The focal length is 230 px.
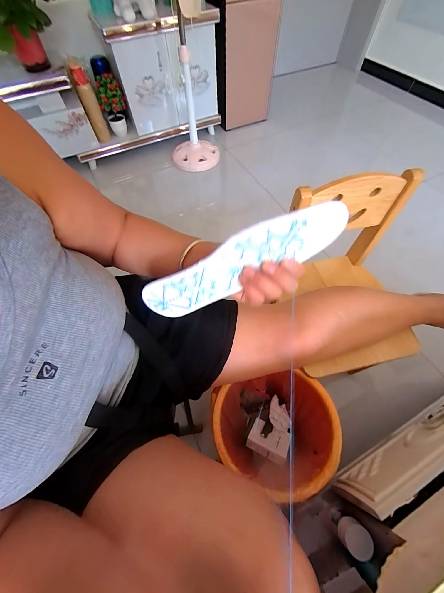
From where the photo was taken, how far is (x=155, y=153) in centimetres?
138.7

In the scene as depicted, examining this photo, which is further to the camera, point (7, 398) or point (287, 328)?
point (287, 328)

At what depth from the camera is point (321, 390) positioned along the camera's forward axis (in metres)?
0.499

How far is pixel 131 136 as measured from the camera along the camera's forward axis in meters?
1.315

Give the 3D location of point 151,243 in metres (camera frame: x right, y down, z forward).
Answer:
(-0.106, -0.079, 0.341)

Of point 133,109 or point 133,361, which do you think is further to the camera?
point 133,109

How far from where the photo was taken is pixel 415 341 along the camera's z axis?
52.6 centimetres

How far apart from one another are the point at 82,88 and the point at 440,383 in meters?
1.898

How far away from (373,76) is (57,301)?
2.866 metres

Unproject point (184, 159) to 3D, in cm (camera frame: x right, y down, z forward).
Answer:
(-21.0, -76.7, 128.3)

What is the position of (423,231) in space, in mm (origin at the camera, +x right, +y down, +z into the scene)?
(1005, -322, 1142)

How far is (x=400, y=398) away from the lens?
2.964ft

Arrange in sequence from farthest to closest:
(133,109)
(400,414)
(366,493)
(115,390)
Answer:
(133,109), (400,414), (366,493), (115,390)

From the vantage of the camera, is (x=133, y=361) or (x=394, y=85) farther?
(x=394, y=85)

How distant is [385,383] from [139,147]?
1773 millimetres

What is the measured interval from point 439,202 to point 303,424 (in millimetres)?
1313

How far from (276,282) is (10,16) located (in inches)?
52.32

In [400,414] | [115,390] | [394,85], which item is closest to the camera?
[115,390]

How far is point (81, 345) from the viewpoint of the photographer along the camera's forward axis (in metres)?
0.243

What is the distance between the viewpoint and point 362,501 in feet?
1.314

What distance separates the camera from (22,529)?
0.224 metres

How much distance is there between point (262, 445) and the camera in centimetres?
56.2

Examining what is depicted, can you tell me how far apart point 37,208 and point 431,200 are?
1.585 m
